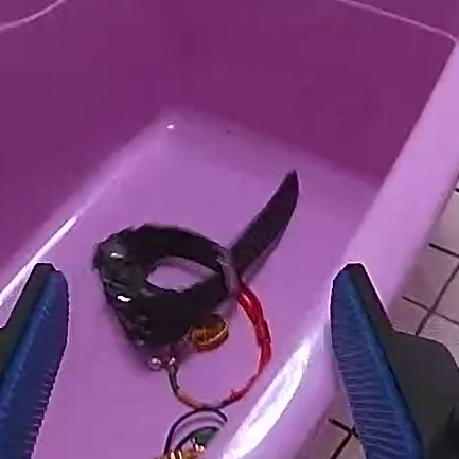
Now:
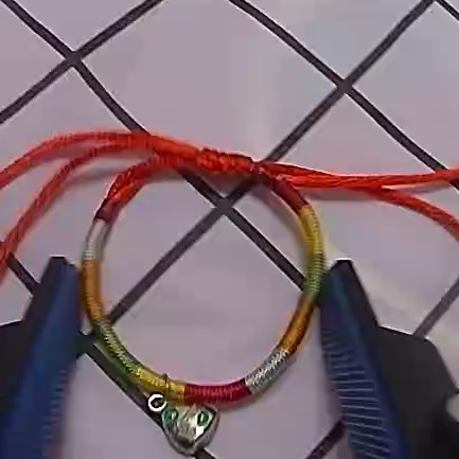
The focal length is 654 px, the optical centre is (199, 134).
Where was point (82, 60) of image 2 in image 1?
out of view
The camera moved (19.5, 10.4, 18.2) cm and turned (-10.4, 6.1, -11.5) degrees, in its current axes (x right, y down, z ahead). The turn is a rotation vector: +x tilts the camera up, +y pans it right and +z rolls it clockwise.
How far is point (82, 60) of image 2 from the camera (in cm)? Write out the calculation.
Match in image 1: out of view, so can't triangulate
Depth by eye ≈ 13.9 cm
